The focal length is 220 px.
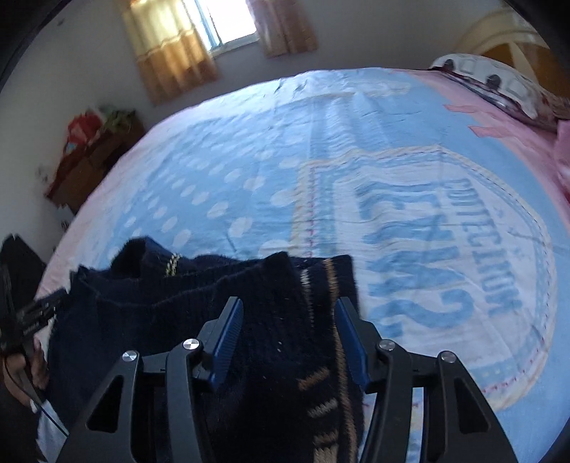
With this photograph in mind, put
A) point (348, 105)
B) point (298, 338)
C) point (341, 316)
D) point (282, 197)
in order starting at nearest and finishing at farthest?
point (341, 316) < point (298, 338) < point (282, 197) < point (348, 105)

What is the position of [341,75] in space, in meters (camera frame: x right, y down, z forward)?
(0.209, -0.665, 0.649)

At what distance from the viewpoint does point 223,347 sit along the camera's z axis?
0.267 feet

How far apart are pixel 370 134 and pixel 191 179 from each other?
0.32m

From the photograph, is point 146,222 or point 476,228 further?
point 146,222

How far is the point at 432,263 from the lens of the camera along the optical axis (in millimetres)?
160

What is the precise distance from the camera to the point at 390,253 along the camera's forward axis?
0.18 m

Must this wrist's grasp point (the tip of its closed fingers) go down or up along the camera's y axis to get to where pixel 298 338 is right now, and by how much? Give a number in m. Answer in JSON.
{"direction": "down", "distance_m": 0.022}

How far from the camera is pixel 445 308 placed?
134 mm

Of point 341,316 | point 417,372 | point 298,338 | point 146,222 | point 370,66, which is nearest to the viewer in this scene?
point 417,372

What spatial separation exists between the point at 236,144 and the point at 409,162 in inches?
12.44

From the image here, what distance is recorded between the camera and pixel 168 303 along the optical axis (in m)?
0.16

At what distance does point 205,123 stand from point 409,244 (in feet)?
2.13

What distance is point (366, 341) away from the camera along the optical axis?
3.09 inches

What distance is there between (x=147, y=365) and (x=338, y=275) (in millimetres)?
132

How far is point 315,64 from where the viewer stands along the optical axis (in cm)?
126.0

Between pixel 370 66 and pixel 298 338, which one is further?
pixel 370 66

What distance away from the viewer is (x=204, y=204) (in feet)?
0.96

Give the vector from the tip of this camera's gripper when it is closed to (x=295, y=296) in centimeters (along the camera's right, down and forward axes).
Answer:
(0.4, -0.3, 1.5)

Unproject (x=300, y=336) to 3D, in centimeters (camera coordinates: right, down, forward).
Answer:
(0.8, 5.7, 13.1)

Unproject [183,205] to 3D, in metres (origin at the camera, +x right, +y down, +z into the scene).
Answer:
(-0.162, -0.062, 0.310)

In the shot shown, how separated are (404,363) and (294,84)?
0.88 m

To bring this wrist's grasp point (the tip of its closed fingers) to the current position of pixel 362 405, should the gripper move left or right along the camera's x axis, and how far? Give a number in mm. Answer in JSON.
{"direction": "right", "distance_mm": 47}

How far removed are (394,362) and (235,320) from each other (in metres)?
0.07

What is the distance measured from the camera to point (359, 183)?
0.24 m

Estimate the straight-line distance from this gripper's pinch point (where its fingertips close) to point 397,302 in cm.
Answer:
8.8
